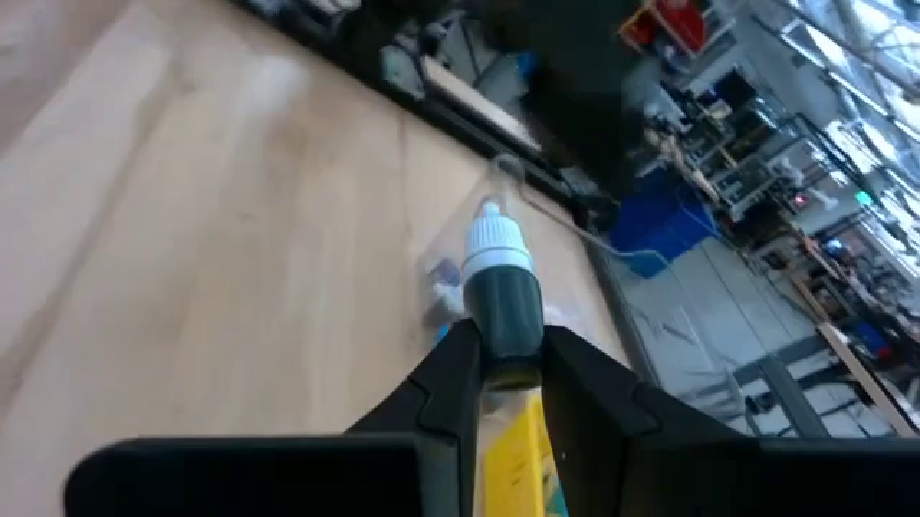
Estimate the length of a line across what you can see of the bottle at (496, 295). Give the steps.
Actual size ≈ 1.8 cm
Endpoints: (463, 300), (539, 289)
Size in the image = √((539 − 463)² + (300 − 289)²) = 77 px
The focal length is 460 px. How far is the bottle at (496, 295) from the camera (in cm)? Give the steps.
Distance from the camera = focal length × actual size / size in the image = 460 × 1.8 / 77 = 10.8 cm
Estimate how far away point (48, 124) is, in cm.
24.3
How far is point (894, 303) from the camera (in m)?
3.764
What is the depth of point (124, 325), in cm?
21.2
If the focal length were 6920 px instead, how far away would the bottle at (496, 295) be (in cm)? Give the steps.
Distance from the camera = focal length × actual size / size in the image = 6920 × 1.8 / 77 = 161.8 cm
